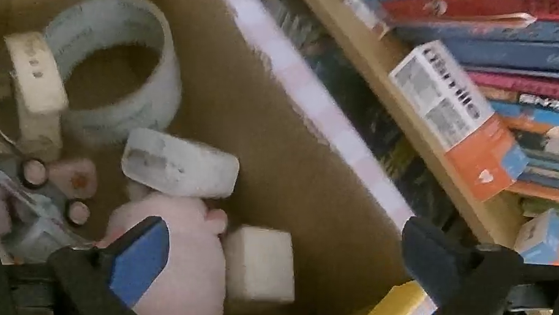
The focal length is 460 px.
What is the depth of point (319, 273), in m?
0.232
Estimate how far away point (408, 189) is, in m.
0.499
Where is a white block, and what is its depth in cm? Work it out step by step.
Position in the image: (262, 262)
Edge pixels: (255, 226), (262, 303)
Size in pixels = √((262 − 255)² + (303 − 226)²) = 77 px
Real size ≈ 4.1 cm
Distance from the camera = focal length × real size / size in pixels = 460 × 4.1 / 77 = 24.5 cm
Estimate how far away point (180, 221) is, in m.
0.209
